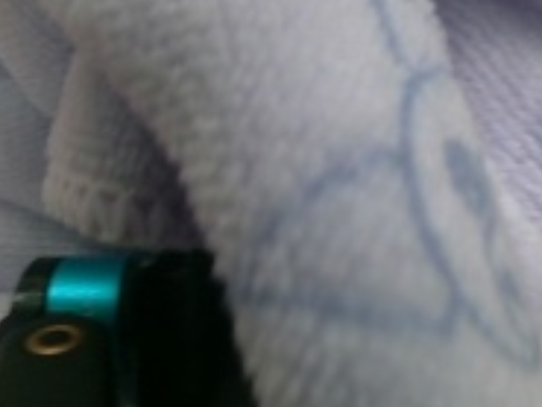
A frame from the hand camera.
Okay, the spot at pixel (106, 168) versus the lavender towel at (361, 144): which one's closer to the camera?

the lavender towel at (361, 144)

Find the distance between the spot at pixel (139, 361) and the lavender towel at (361, 144).

around 0.043 meters

How far does the spot at pixel (227, 10) lie from the point of view of this shot?

around 0.060 meters

Depth to the spot at pixel (394, 300), please.

around 0.052 meters

